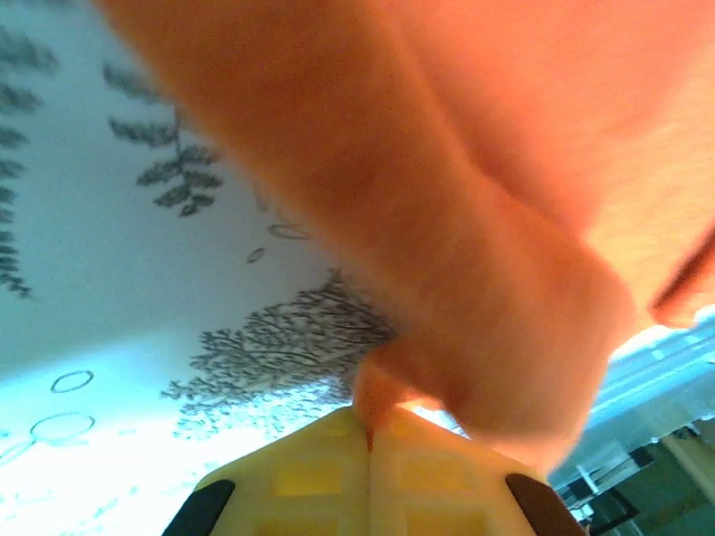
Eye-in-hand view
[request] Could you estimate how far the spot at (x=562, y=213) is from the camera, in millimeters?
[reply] 86 mm
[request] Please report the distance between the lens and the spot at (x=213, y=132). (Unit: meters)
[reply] 0.047 m
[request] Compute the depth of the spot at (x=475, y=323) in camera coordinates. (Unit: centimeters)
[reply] 8.7 cm
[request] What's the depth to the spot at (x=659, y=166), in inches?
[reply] 3.4 in
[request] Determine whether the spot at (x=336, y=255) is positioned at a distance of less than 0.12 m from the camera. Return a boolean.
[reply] true
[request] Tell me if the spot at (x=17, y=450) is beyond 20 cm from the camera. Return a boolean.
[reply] false
